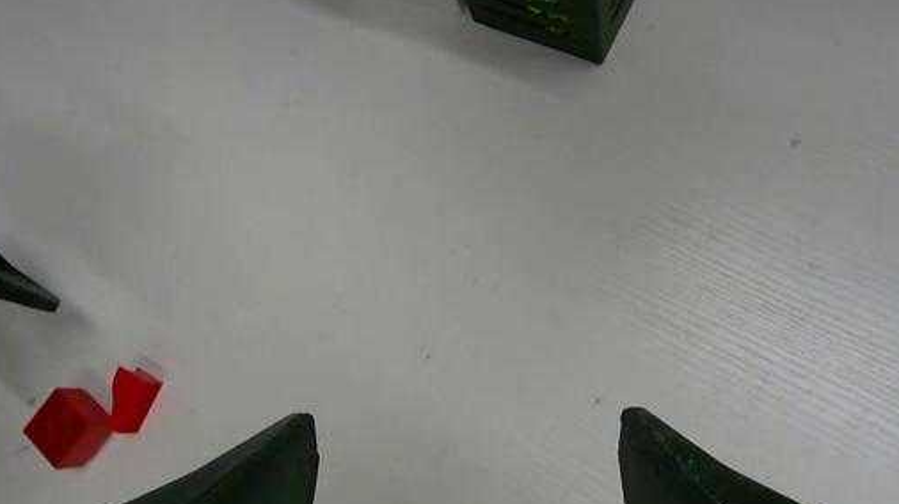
1. how far away is the red plastic brick located at [68, 428] from the camera in this shot
(A) 37.2cm (B) 19.8cm
A
2. Edge to edge, how wide is the red plastic brick located at [68, 428]?
(A) 8.1cm (B) 5.5cm (C) 2.5cm (D) 3.7cm
D
